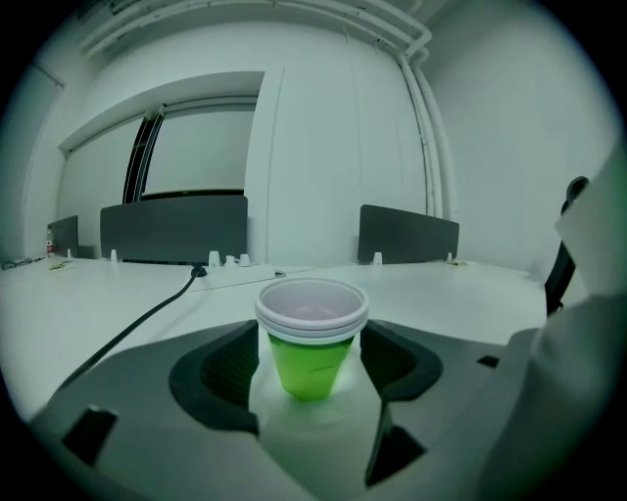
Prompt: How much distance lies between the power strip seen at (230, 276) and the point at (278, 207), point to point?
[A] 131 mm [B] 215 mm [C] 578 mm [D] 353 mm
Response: D

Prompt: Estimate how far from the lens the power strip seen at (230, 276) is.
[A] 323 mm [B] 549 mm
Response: A

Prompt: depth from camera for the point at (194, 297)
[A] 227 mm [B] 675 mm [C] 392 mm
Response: A

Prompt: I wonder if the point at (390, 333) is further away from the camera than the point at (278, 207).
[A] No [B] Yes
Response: A

